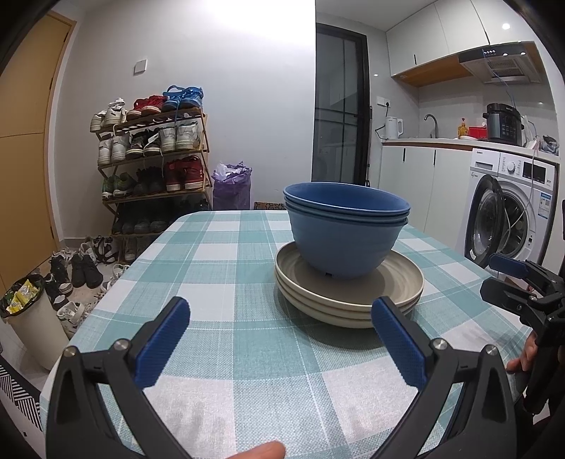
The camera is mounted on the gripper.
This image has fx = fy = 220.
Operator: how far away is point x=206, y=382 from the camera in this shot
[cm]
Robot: 13.9 centimeters.
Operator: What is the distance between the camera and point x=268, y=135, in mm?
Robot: 1229 millimeters.
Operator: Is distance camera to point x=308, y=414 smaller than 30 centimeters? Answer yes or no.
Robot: Yes.
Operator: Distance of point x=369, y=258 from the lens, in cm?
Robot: 22.8 centimeters.
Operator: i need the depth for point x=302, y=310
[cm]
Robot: 21.0 centimeters.
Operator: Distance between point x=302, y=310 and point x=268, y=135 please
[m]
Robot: 1.229 meters.
